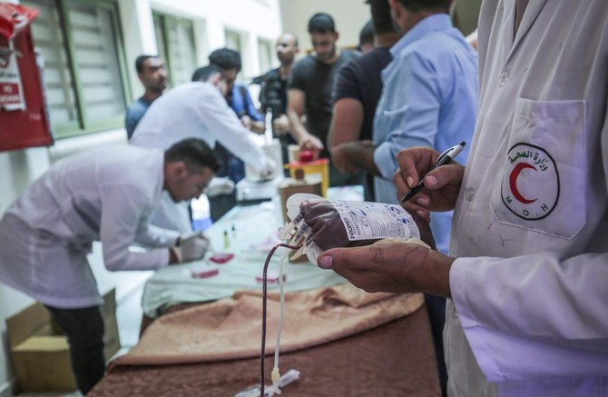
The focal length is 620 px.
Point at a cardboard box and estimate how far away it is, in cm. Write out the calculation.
Pixel: (51, 347)
Edge pixels: (13, 363), (115, 320)
Apparent size = sqrt((115 - 13)**2 + (363 - 320)**2) = 111 px
True size ~ 48.3 cm
Depth = focal length * true size / apparent size = 620 * 48.3 / 111 = 269.8 cm
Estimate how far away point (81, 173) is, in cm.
226.3
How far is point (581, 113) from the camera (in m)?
1.051
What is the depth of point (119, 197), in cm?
218.5
